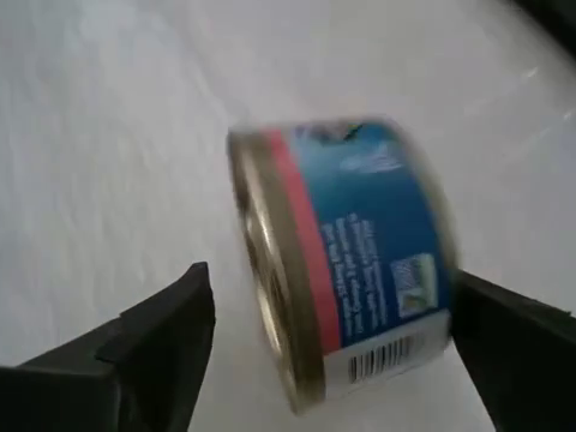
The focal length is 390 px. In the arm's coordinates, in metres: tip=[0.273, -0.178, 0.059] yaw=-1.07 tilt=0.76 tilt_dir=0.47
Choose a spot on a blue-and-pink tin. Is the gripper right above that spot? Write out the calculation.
Blue-and-pink tin: pixel (340, 259)
Spot straight below the gripper: (332, 284)
Gap right in the picture ≈ -0.002 m
Gap up in the picture ≈ -0.001 m
Picture right, in the arm's axes = (cos(yaw), sin(yaw)) = (cos(-1.07), sin(-1.07)) = (0.480, -0.877)
Picture up, in the arm's axes = (-sin(yaw), cos(yaw)) = (0.877, 0.480)
Move = gap right * picture right + gap up * picture up = -0.002 * (0.480, -0.877) + (-0.001) * (0.877, 0.480) = (-0.002, 0.001) m
New position = tip + move = (0.273, -0.178) + (-0.002, 0.001) = (0.271, -0.177) m
Length of the move = sqrt((-0.002)^2 + 0.001^2) = 0.002 m
Lined up (within 0.02 m)? 0.002 < 0.02, so yes
